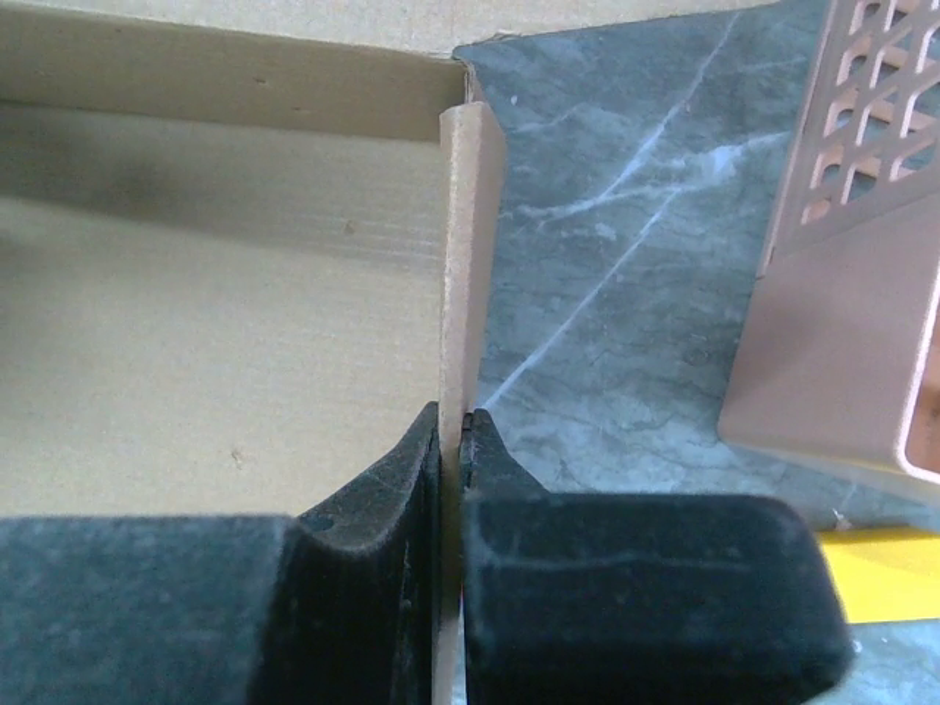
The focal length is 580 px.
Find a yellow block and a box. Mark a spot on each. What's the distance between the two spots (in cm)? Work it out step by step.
Yellow block: at (886, 569), depth ≈ 20.1 cm
Box: at (833, 389), depth ≈ 15.6 cm
Gap in the image plane ≈ 8.1 cm
Depth gap = 20.1 - 15.6 = 4.5 cm
Straight-line distance = √(gap in the image plane² + depth gap²) = √(8.1² + 4.5²) = 9.3 cm
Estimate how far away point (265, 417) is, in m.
0.18
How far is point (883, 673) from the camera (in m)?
0.21
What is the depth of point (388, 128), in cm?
17.4
